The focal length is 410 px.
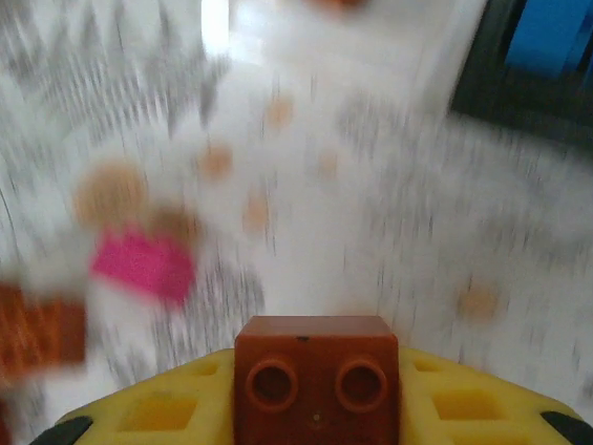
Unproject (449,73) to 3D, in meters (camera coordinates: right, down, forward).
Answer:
(0.060, -0.058, 0.156)

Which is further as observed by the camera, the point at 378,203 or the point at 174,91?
the point at 174,91

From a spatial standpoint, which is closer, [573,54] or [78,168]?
[573,54]

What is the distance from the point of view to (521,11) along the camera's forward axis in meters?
0.138

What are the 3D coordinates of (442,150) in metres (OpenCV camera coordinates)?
(0.069, -0.034, 0.191)

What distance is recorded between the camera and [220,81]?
22.6 cm

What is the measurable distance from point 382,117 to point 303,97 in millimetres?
43

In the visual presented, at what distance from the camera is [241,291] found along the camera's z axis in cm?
18.4

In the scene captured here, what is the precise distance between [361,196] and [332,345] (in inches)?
4.75

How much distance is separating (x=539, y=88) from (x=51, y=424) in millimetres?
239

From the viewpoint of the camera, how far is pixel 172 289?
0.173 m

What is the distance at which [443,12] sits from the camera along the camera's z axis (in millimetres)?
214

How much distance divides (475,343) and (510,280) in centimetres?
3.0

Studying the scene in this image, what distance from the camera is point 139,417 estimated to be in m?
0.068

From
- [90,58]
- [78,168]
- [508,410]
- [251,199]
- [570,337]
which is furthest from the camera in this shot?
[90,58]

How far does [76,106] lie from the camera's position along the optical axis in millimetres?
237

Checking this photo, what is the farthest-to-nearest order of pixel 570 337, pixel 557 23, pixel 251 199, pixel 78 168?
1. pixel 78 168
2. pixel 251 199
3. pixel 570 337
4. pixel 557 23

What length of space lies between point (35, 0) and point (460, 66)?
282 millimetres

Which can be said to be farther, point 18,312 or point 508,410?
point 18,312

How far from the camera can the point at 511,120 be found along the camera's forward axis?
0.154m

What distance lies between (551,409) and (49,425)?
194mm

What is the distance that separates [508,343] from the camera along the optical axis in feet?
0.523

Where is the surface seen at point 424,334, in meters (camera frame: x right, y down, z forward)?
(0.052, 0.045, 0.166)
